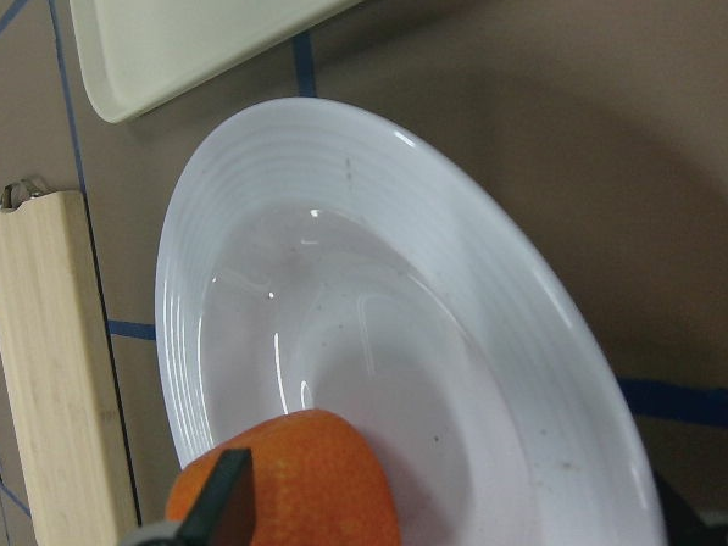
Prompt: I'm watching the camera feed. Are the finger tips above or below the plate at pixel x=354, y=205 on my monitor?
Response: below

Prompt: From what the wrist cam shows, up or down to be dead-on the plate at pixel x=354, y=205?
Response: up

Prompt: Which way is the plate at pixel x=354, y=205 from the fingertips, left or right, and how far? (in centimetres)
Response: left 1.9

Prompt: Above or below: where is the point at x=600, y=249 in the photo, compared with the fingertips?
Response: above

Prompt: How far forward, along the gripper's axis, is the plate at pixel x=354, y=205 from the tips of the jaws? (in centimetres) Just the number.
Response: 0.6

